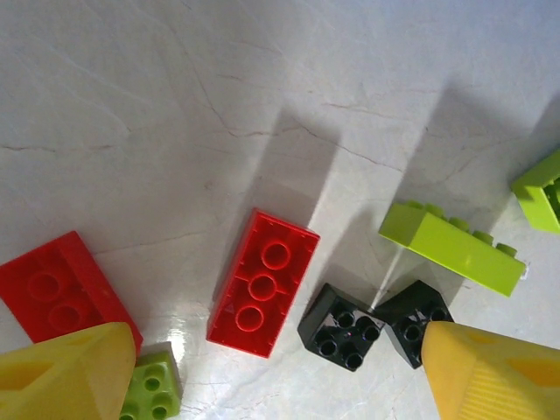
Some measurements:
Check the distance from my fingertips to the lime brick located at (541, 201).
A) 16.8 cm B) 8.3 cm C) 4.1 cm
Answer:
A)
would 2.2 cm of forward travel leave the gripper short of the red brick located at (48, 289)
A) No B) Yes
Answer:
B)
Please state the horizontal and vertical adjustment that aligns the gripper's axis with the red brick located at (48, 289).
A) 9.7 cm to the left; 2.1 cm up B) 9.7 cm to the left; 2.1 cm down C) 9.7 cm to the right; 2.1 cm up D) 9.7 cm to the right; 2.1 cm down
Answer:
B)
